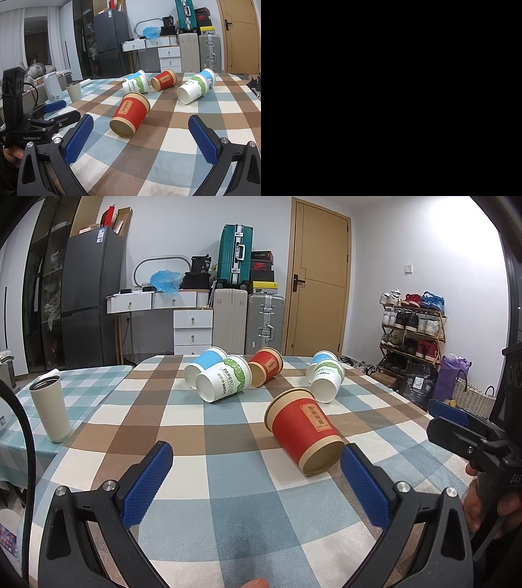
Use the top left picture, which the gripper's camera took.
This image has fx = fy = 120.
Would the cup seen at column 130, row 114 go between two walls 9 cm apart? Reply YES or NO.
Answer:
YES
